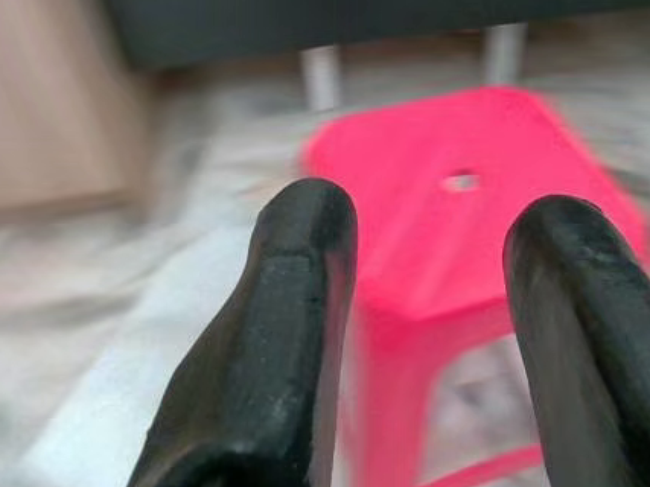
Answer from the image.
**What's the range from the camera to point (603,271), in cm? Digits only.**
7.3

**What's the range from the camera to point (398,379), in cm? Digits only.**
53.1

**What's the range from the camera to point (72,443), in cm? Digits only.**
93.2

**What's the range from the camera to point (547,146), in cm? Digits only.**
59.5

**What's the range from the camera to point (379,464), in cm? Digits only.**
64.1

